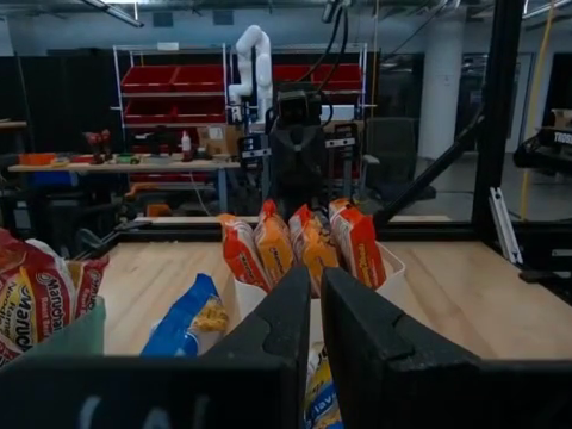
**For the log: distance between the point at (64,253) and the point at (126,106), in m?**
2.09 meters

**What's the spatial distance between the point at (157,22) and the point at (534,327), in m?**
5.43 meters

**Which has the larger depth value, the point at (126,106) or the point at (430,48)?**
the point at (430,48)

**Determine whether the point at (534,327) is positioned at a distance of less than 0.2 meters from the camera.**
no

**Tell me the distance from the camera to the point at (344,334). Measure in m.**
0.08 meters

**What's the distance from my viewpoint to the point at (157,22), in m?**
4.85 meters

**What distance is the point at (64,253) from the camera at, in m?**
2.66 meters

